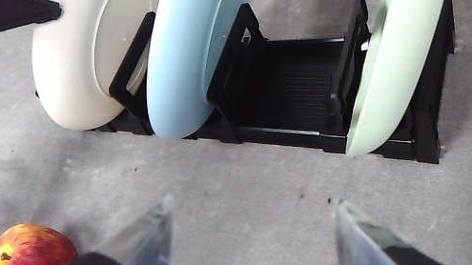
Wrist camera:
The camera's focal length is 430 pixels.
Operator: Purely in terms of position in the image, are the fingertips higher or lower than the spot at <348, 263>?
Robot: Higher
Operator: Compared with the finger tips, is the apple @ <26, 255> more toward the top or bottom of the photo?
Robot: Bottom
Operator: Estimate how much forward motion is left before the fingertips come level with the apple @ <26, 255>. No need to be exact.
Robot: 20 cm
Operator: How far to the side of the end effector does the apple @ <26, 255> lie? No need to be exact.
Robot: Left 20 cm
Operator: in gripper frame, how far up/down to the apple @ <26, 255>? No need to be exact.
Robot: Down 17 cm
